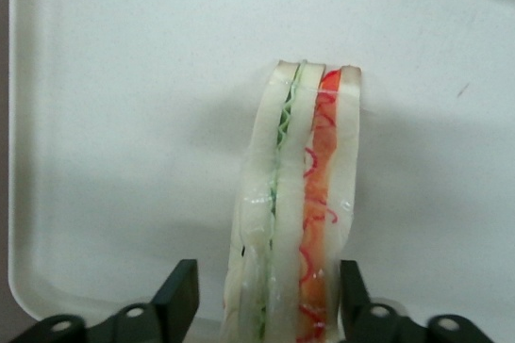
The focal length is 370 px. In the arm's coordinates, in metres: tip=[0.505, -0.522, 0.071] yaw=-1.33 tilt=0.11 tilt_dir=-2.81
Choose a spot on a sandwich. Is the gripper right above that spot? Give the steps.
Sandwich: at (294, 228)
Going straight down, the gripper lands at: (270, 274)
Error right in the picture: about 0.011 m
Error up in the picture: about 0.026 m
Picture right, in the arm's axes = (cos(yaw), sin(yaw)) = (cos(-1.33), sin(-1.33)) = (0.238, -0.971)
Picture up, in the arm's axes = (-sin(yaw), cos(yaw)) = (0.971, 0.238)
Move = error right * picture right + error up * picture up = 0.011 * (0.238, -0.971) + 0.026 * (0.971, 0.238) = (0.028, -0.004) m
New position = tip + move = (0.505, -0.522) + (0.028, -0.004) = (0.533, -0.526) m
Distance to move = sqrt(0.028^2 + (-0.004)^2) = 0.028 m
Lined up (within 0.02 m)? 0.028 >= 0.02, so no
